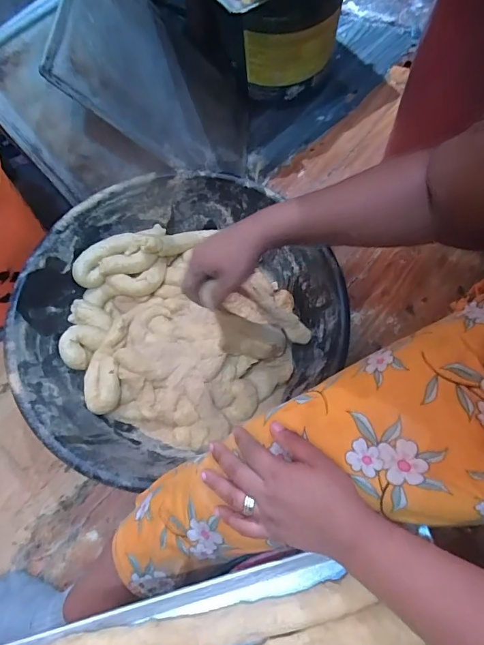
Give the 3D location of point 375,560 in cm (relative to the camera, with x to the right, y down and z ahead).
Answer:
(10.6, 18.8, 31.7)

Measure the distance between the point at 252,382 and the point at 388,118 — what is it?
2.311 ft

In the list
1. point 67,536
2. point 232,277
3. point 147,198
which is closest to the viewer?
point 232,277

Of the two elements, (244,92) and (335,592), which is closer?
(335,592)

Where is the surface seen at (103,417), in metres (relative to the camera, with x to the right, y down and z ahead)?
(-0.253, 0.173, 0.730)

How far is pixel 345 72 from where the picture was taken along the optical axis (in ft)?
3.299

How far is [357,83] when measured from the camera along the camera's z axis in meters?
0.979

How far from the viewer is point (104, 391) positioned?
2.290ft

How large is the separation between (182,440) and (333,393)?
14.82 inches

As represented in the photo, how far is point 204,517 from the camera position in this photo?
410mm

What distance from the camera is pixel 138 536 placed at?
0.486 meters

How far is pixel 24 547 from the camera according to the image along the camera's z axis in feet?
2.222

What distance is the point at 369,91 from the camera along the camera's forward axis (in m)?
0.971

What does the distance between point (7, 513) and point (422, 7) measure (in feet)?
4.929

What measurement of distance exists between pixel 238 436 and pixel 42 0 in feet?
2.710

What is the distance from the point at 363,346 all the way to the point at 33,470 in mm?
656

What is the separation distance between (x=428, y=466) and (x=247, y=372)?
0.410m

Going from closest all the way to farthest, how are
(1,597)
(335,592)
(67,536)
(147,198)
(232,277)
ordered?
(335,592) → (232,277) → (1,597) → (67,536) → (147,198)

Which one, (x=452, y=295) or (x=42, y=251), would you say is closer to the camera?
(x=42, y=251)

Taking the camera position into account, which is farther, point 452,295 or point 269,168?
point 269,168

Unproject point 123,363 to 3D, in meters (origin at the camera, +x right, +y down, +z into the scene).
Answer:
(-0.208, 0.073, 0.704)

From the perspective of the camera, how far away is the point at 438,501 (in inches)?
14.83

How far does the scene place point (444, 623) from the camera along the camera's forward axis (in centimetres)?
27.5
